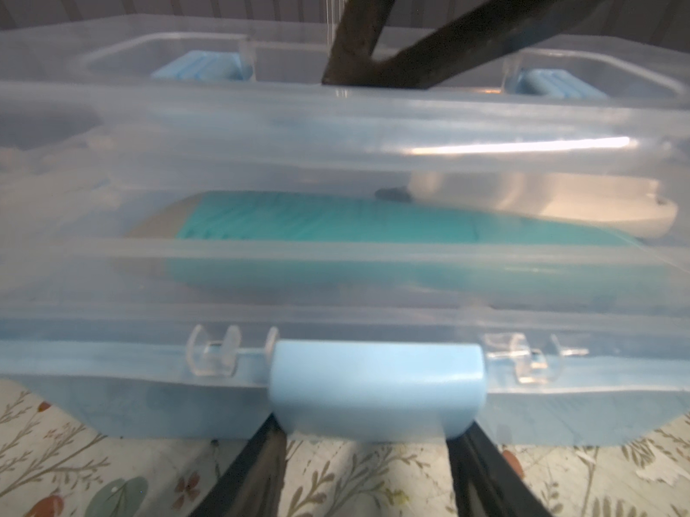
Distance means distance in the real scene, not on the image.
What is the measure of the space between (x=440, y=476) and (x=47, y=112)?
0.161m

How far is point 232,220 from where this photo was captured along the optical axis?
0.074m

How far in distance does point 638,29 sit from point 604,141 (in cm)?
50.7

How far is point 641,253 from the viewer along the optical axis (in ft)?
0.196

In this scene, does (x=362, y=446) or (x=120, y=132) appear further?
(x=362, y=446)

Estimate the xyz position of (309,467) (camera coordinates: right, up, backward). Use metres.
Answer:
(-0.014, -0.082, -0.123)

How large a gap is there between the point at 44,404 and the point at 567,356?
0.713 ft

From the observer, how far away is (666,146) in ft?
0.196

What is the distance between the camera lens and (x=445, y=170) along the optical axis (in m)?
0.065

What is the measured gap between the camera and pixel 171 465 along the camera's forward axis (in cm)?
12.8

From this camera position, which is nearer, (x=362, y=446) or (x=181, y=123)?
(x=181, y=123)

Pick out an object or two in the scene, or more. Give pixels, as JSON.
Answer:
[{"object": "blue latch", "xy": [377, 384]}]

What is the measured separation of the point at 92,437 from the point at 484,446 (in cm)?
16.3

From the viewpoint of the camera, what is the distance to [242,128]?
0.065 meters

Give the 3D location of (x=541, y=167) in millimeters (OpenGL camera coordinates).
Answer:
(46, 20, -64)

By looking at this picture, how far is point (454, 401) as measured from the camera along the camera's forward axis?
0.196 ft

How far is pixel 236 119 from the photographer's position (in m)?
0.064
